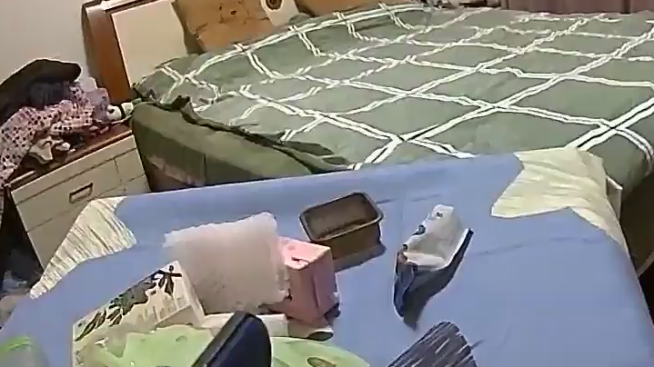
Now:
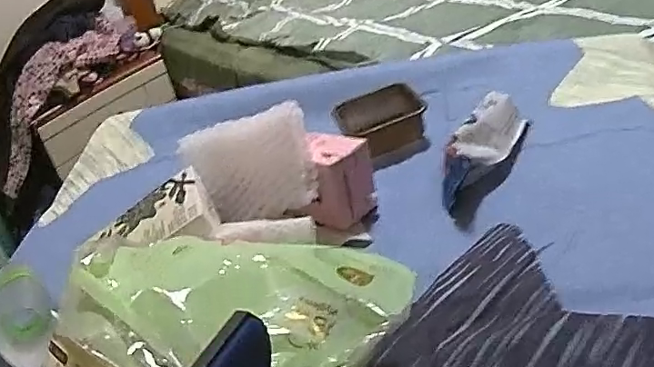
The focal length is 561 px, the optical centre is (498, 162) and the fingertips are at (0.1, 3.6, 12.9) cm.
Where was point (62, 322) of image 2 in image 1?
out of view
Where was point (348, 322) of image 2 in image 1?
out of view
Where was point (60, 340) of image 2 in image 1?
out of view
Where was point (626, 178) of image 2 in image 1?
[552, 283]
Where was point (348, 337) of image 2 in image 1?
out of view
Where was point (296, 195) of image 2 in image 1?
[271, 293]
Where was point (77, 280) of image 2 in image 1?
[100, 357]
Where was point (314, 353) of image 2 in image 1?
out of view
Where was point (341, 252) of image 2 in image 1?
[309, 344]
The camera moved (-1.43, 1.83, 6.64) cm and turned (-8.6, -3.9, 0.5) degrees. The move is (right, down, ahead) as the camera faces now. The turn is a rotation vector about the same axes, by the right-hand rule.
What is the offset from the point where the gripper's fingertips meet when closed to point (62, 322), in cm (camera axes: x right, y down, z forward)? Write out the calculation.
Match in image 1: out of view, so can't triangulate
Depth ≈ 17.2 cm
Right of the camera ≈ -18.0 cm
Down from the camera ≈ 6.6 cm
Offset = (right, down, depth) - fingertips = (-18.0, 6.6, 17.2) - (0.1, 3.6, 12.9) = (-18.1, 3.0, 4.3) cm
Would the fingertips close on that exact spot? no
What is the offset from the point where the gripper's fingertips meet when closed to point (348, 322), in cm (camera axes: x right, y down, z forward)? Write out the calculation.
Match in image 1: out of view, so can't triangulate
Depth ≈ 20.0 cm
Right of the camera ≈ -5.6 cm
Down from the camera ≈ 6.0 cm
Offset = (right, down, depth) - fingertips = (-5.6, 6.0, 20.0) - (0.1, 3.6, 12.9) = (-5.7, 2.4, 7.1) cm
Would the fingertips close on that exact spot? no
